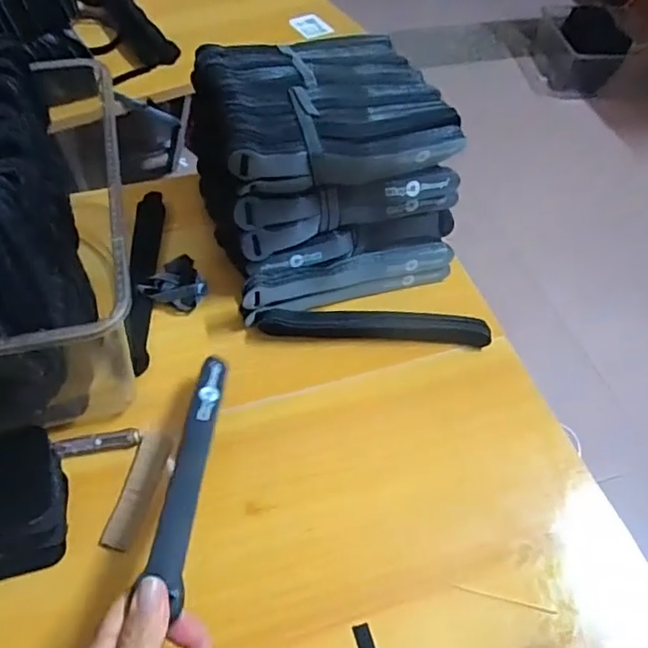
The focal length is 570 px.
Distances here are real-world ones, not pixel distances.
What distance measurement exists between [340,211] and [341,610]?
31.6 centimetres

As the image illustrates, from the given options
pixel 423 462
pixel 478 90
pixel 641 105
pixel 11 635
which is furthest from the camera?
pixel 478 90

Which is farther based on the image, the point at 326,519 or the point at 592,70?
the point at 592,70

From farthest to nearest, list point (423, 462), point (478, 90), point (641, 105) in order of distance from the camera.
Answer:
1. point (478, 90)
2. point (641, 105)
3. point (423, 462)

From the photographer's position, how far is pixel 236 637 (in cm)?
36.2

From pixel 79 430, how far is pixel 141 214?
236 millimetres

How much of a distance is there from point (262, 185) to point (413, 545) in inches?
11.74

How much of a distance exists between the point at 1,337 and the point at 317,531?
0.810 feet

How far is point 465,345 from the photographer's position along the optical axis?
0.512 metres

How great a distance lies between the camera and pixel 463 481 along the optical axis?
437mm

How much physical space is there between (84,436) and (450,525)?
0.938 ft

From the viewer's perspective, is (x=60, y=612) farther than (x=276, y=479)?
No

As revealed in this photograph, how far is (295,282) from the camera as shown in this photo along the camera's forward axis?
1.619 feet

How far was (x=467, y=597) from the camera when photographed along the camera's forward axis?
0.387 meters

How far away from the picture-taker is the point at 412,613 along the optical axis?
38.1cm

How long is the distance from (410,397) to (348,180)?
18.8 centimetres

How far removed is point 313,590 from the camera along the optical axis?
38.9 centimetres

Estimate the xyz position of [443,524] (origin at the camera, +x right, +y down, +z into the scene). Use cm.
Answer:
(8.8, 14.8, 42.0)

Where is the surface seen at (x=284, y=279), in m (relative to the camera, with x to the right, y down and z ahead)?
(-0.034, -0.038, 0.488)

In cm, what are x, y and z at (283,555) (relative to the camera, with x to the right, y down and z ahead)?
(-2.8, 16.3, 40.1)

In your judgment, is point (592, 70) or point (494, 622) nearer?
point (494, 622)

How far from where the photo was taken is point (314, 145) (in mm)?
450

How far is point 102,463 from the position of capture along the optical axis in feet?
1.409
